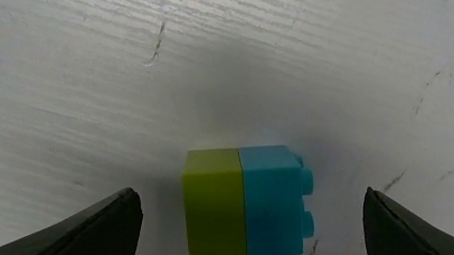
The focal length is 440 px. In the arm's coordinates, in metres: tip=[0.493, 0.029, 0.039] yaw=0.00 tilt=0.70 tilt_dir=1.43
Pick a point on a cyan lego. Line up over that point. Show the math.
Cyan lego: at (275, 177)
Going straight down, the gripper lands at: (251, 199)
Offset right in the image ≈ 0.007 m
Offset up in the image ≈ 0.010 m
Image right, in the arm's axes = (cos(yaw), sin(yaw)) = (cos(0.00), sin(0.00)) = (1.000, 0.000)
Image up, in the arm's axes = (-sin(yaw), cos(yaw)) = (0.000, 1.000)
Move = offset right · image right + offset up · image up = 0.007 · (1.000, 0.000) + 0.010 · (0.000, 1.000) = (0.007, 0.010) m
Target = tip + move = (0.493, 0.029) + (0.007, 0.010) = (0.500, 0.039) m
Distance to move = √(0.007² + 0.010²) = 0.012 m
Lined up already (within 0.02 m)? 0.012 < 0.02, so yes
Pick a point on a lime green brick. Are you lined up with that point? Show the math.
Lime green brick: at (214, 191)
Going straight down, the gripper lands at: (251, 199)
Offset right in the image ≈ -0.012 m
Offset up in the image ≈ 0.006 m
Image right, in the arm's axes = (cos(yaw), sin(yaw)) = (cos(0.00), sin(0.00)) = (1.000, 0.000)
Image up, in the arm's axes = (-sin(yaw), cos(yaw)) = (0.000, 1.000)
Move = offset right · image right + offset up · image up = -0.012 · (1.000, 0.000) + 0.006 · (0.000, 1.000) = (-0.012, 0.006) m
Target = tip + move = (0.493, 0.029) + (-0.012, 0.006) = (0.481, 0.035) m
Distance to move = √((-0.012)² + 0.006²) = 0.013 m
Lined up (within 0.02 m)? 0.013 < 0.02, so yes
